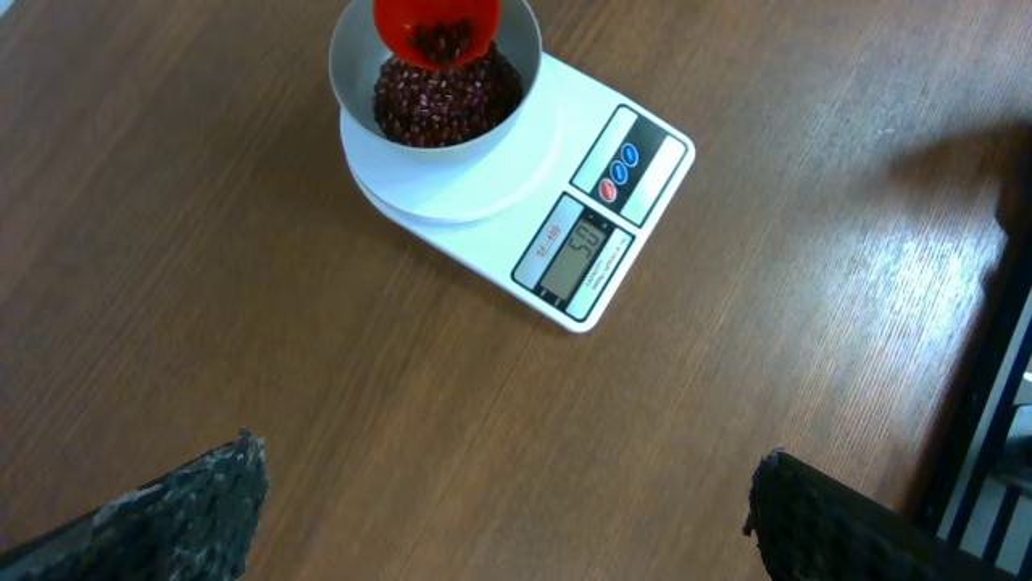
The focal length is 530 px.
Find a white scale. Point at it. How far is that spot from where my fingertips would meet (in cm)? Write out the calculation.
Where the fingertips would meet: pixel (511, 476), depth ≈ 9.5 cm
White scale: pixel (542, 210), depth ≈ 33.8 cm
Forward = object depth − fingertip depth = 33.8 − 9.5 = 24.3 cm
Right of the fingertips ≈ 1.8 cm
Down from the fingertips ≈ -8.6 cm
Total distance = √(forward² + right² + down²) = √(24.3² + 1.8² + (-8.6)²) = 25.8 cm
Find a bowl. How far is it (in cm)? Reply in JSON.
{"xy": [360, 50], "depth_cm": 31.6}
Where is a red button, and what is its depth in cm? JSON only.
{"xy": [607, 188], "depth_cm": 34.3}
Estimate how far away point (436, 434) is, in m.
0.34
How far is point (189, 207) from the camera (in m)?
0.37
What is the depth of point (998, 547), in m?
0.30
